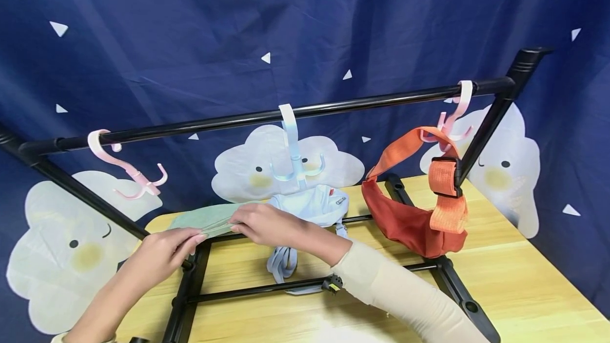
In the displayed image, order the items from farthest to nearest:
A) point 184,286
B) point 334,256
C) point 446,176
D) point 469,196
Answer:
1. point 469,196
2. point 184,286
3. point 334,256
4. point 446,176

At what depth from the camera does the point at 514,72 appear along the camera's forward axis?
0.26 meters

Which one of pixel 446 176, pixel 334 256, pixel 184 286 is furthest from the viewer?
pixel 184 286

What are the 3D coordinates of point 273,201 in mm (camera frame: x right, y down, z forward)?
(-92, 97, 669)

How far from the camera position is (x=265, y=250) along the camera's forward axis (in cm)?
59.7

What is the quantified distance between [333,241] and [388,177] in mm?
387

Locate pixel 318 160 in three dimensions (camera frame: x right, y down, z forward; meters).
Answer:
(0.041, -0.036, 0.677)

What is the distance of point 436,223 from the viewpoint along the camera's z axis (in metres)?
0.33

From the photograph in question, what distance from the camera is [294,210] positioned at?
24.06 inches

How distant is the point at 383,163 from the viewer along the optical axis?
43.6 centimetres

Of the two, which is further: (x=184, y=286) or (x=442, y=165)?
(x=184, y=286)

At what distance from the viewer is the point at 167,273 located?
356mm

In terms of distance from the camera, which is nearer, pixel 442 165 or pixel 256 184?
pixel 442 165

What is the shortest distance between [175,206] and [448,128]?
0.78 m

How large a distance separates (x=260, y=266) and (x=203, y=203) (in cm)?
32.7

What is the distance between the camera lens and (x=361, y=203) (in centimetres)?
68.0

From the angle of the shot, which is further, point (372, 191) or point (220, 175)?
point (220, 175)

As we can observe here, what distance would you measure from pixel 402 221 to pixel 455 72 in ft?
1.27

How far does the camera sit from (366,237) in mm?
584

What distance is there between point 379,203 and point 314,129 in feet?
0.82

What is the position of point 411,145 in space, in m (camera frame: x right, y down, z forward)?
(0.173, -0.048, 0.372)

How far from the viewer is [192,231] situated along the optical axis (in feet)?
1.29

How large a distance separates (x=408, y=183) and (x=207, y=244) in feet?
1.93
